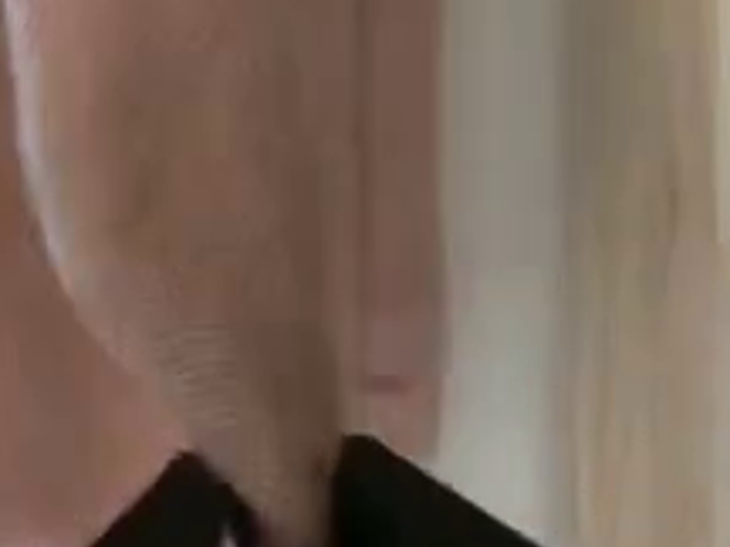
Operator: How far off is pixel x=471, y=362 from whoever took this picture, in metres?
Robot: roughly 0.196 m
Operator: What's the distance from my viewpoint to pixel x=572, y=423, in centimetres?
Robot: roughly 20.3 cm
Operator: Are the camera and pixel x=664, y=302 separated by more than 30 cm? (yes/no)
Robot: no
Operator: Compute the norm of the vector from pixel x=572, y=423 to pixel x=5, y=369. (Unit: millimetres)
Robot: roughly 100 mm
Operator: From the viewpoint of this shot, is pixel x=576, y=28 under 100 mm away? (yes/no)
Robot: no
